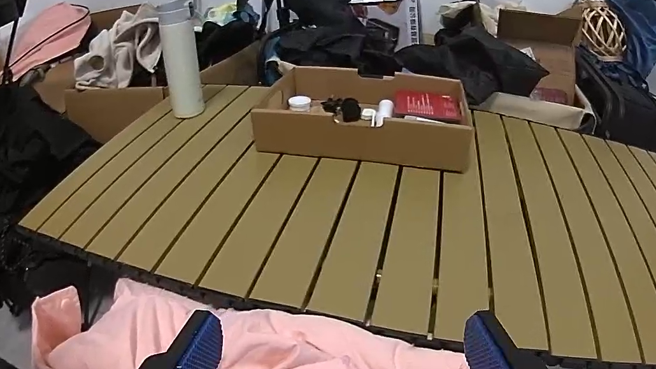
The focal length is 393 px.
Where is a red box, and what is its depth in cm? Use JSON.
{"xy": [428, 106], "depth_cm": 63.2}
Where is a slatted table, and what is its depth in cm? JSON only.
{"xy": [414, 237], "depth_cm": 43.8}
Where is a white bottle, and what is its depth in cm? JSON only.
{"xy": [180, 59], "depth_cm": 61.7}
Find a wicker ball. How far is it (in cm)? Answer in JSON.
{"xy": [603, 29], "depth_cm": 86.7}
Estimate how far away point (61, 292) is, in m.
0.342
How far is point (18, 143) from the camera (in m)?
0.684
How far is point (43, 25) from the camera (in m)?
1.065
